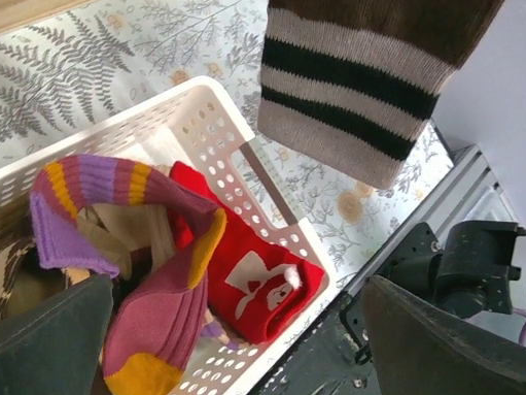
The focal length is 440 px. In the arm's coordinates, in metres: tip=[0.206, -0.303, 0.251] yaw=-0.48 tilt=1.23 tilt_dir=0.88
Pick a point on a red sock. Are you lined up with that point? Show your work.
Red sock: pixel (265, 282)
Where the gripper would land if lowered vertically: (84, 327)
Offset right in the image ≈ 0.134 m
Offset up in the image ≈ 0.041 m
Image right, in the arm's axes = (cos(yaw), sin(yaw)) = (cos(-0.48), sin(-0.48)) = (0.887, -0.462)
Image up, in the arm's axes = (-sin(yaw), cos(yaw)) = (0.462, 0.887)
Move = offset right * image right + offset up * image up = 0.134 * (0.887, -0.462) + 0.041 * (0.462, 0.887) = (0.138, -0.026) m
New position = tip + move = (0.206, -0.303) + (0.138, -0.026) = (0.344, -0.329) m
Distance to move = sqrt(0.138^2 + (-0.026)^2) = 0.140 m
Lined up (within 0.02 m)? 0.140 >= 0.02, so no
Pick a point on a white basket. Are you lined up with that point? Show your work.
White basket: pixel (185, 127)
Where the gripper would land if lowered vertically: (84, 327)
Offset right in the image ≈ 0.065 m
Offset up in the image ≈ 0.179 m
Image right, in the arm's axes = (cos(yaw), sin(yaw)) = (cos(-0.48), sin(-0.48)) = (0.887, -0.462)
Image up, in the arm's axes = (-sin(yaw), cos(yaw)) = (0.462, 0.887)
Move = offset right * image right + offset up * image up = 0.065 * (0.887, -0.462) + 0.179 * (0.462, 0.887) = (0.140, 0.129) m
New position = tip + move = (0.206, -0.303) + (0.140, 0.129) = (0.346, -0.174) m
Distance to move = sqrt(0.140^2 + 0.129^2) = 0.190 m
Lined up (within 0.02 m)? 0.190 >= 0.02, so no
